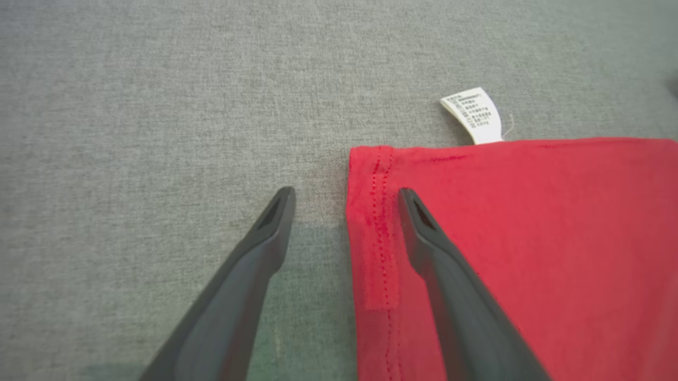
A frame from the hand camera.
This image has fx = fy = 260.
(1) what length is the small white printed care label at (474, 113)
(A) 0.4 in
(B) 0.7 in
(C) 1.3 in
Solution: (C) 1.3 in
